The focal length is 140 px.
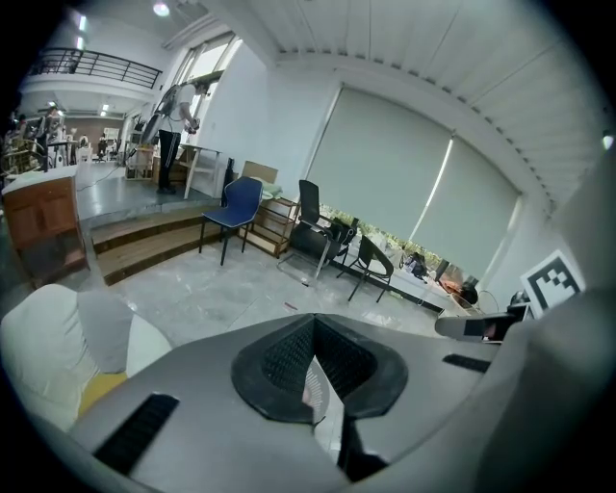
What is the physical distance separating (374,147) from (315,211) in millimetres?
1233

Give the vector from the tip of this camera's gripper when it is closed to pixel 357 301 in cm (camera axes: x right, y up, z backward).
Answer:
(51.5, -57.2, -140.6)

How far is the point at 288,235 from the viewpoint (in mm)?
1827

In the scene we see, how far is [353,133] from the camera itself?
1.644 metres

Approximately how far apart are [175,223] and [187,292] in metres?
0.879

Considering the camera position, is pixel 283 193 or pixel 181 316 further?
pixel 283 193

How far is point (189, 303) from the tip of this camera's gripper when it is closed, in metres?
1.134

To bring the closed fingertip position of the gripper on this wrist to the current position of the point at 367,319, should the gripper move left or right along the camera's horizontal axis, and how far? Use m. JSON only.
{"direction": "right", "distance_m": 0.556}

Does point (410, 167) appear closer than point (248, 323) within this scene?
No

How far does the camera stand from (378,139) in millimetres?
1585

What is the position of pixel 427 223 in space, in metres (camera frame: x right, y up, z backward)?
(1.665, 0.309, -1.729)

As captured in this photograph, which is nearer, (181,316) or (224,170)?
(181,316)

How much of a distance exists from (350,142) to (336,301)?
2002 mm

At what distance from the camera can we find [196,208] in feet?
5.386

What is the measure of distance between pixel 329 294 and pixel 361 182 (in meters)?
1.496

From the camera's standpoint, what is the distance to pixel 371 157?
5.546 ft

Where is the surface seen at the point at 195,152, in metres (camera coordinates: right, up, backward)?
(-2.080, 1.694, -1.970)

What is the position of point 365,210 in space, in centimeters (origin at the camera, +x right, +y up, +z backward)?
(76.3, 49.1, -192.5)

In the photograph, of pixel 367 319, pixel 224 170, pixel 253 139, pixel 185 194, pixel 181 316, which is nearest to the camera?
pixel 181 316

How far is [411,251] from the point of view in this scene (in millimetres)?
1950

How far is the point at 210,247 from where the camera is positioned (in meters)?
1.401

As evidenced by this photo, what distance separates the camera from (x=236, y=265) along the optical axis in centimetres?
134.0

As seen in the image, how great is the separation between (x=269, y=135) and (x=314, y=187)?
114.9cm

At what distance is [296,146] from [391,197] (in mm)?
1449

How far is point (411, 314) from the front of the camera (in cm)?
159.3

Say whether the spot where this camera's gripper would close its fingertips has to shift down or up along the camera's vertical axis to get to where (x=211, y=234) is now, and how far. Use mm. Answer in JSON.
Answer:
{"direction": "up", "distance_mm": 180}

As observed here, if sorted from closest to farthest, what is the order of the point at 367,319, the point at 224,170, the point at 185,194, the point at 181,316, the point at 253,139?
the point at 181,316 → the point at 367,319 → the point at 185,194 → the point at 253,139 → the point at 224,170
